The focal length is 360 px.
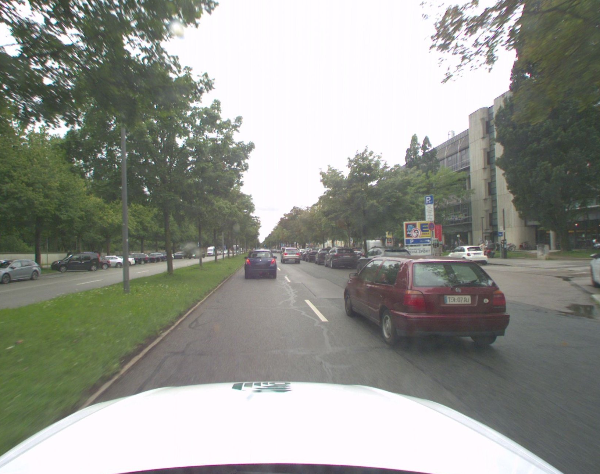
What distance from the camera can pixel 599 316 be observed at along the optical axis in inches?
345

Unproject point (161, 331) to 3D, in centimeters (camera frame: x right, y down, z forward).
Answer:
(-243, 163, 591)

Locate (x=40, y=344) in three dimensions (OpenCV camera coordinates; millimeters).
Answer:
(-3408, 1386, 4236)

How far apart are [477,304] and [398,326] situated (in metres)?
1.03

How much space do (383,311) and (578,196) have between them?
115ft

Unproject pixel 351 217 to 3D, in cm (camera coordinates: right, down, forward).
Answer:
(404, -158, 3058)

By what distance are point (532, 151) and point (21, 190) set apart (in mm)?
37980

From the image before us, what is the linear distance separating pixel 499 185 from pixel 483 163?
15.9ft

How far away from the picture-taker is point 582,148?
3106 centimetres

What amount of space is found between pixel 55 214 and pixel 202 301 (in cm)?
2480

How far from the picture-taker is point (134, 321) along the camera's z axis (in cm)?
609

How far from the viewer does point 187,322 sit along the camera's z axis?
23.6 ft

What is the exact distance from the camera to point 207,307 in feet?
29.9

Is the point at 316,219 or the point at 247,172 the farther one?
the point at 316,219

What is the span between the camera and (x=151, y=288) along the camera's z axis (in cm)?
1154

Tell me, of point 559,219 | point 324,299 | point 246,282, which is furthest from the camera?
point 559,219

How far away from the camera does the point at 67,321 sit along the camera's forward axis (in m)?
5.87

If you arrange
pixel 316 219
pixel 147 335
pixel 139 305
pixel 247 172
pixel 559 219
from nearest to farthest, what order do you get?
pixel 147 335 < pixel 139 305 < pixel 247 172 < pixel 559 219 < pixel 316 219

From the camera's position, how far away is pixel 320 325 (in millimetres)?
7018

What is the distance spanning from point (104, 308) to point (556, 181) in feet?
107

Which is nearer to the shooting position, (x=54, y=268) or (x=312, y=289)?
(x=312, y=289)

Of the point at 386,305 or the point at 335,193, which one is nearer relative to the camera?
the point at 386,305

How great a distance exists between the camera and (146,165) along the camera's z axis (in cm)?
1314
